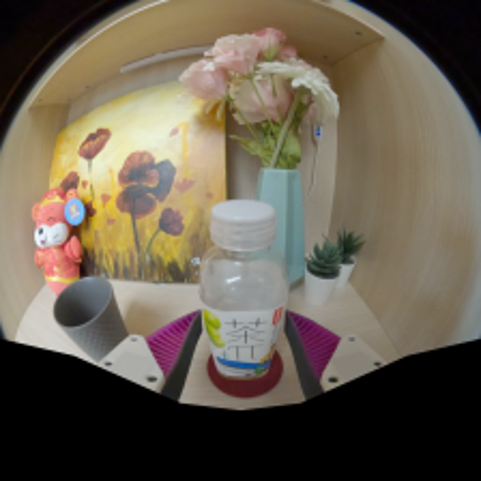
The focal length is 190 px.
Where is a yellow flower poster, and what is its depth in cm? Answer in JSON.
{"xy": [147, 166], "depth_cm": 28.0}
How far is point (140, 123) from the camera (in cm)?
26.2
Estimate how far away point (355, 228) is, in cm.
31.1
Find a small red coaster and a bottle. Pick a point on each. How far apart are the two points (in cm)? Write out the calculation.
Small red coaster: at (237, 387), depth ≈ 15.7 cm
Bottle: at (243, 284), depth ≈ 10.8 cm
Difference across the image ≈ 13.6 cm
Depth difference = 15.7 − 10.8 = 4.9 cm
Straight-line distance = √(difference across the image² + depth difference²) = √(13.6² + 4.9²) = 14.5 cm
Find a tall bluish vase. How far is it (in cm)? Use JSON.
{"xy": [282, 190], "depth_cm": 23.1}
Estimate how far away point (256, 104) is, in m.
0.20
